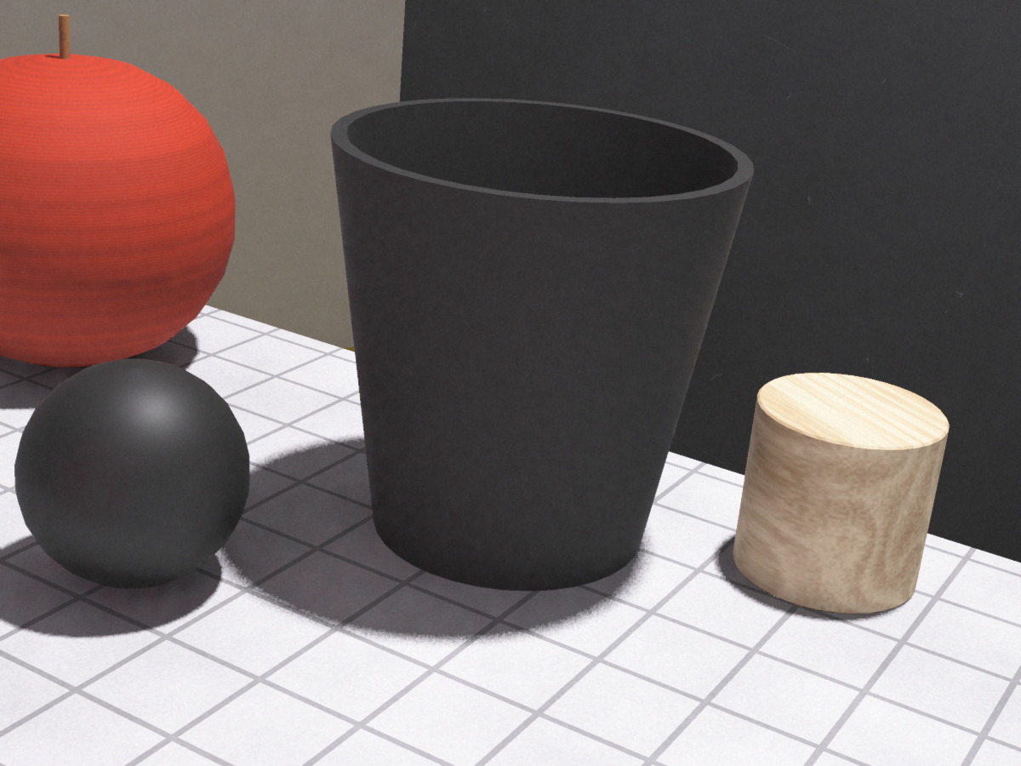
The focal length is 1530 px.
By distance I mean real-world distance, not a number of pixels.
[INFO] pixel x=618, y=529–pixel x=179, y=240 distance: 13.0 centimeters
[INFO] farther from lens, pixel x=179, y=240 or the cylinder at pixel x=838, y=492: pixel x=179, y=240
[INFO] lens-to-pixel x=290, y=12 distance: 265.6 centimeters
[INFO] the cup at pixel x=526, y=323 z-depth: 27.0 centimeters
[INFO] depth gap pixel x=176, y=18 vs pixel x=202, y=305: 218.2 centimeters
